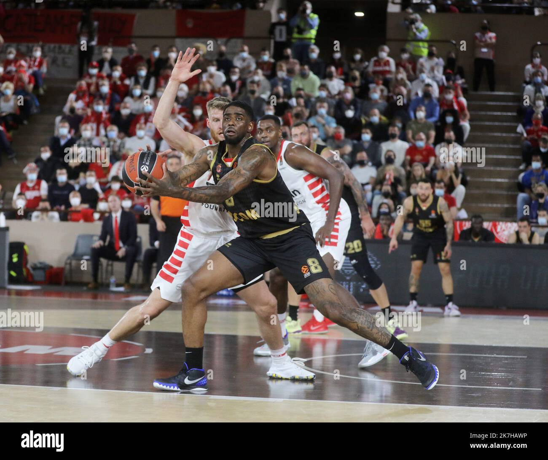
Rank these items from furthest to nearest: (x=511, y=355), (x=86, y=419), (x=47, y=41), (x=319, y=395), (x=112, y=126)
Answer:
(x=47, y=41) > (x=112, y=126) > (x=511, y=355) > (x=319, y=395) > (x=86, y=419)

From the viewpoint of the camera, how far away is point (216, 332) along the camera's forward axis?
842 centimetres

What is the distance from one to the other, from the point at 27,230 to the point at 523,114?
10.9 m

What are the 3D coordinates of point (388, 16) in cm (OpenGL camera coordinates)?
(289, 537, -1948)

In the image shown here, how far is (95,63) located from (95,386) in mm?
14415

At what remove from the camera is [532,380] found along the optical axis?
20.1 ft

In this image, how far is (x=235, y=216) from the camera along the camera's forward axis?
17.9ft

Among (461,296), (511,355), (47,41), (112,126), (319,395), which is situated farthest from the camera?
(47,41)

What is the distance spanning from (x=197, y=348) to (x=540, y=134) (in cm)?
1200

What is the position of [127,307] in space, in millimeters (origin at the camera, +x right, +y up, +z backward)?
(-2008, -1057, -10625)

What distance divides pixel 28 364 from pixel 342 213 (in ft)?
11.0

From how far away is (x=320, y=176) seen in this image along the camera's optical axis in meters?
6.71

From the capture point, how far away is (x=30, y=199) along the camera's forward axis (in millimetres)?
14617

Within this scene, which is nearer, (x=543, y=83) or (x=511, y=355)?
(x=511, y=355)

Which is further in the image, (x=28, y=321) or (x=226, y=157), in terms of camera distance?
(x=28, y=321)

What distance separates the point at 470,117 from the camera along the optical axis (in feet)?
58.2

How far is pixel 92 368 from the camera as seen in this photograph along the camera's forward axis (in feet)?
20.1

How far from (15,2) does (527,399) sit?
1940cm

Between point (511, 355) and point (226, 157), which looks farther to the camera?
point (511, 355)

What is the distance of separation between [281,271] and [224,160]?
0.88 metres

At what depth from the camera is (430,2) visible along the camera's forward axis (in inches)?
770

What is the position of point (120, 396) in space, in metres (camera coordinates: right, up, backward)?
(-1.01, -1.10, -5.10)

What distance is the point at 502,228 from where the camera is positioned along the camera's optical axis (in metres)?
12.6
